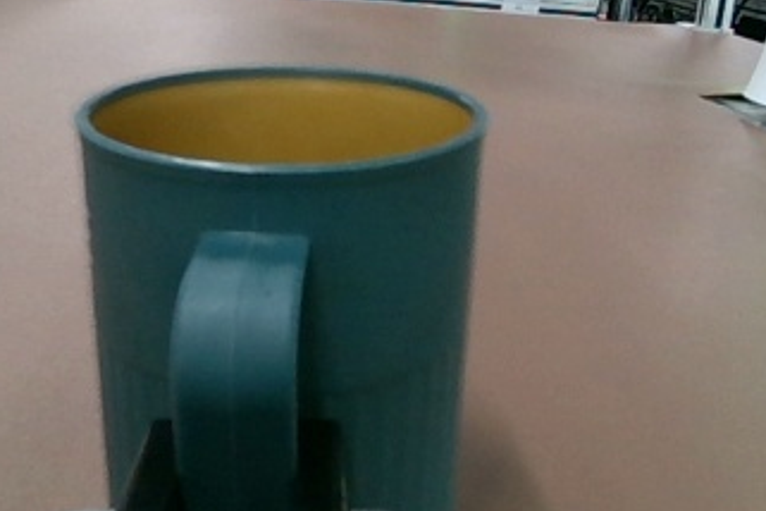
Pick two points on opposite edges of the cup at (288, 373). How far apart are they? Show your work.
Actual size ≈ 6.6 cm
Endpoints: (103, 390), (462, 358)
Size in the image = √((462 - 103)² + (390 - 358)²) = 360 px
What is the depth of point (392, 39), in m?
0.983
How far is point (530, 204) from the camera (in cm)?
46.4
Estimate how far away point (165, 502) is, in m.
0.132
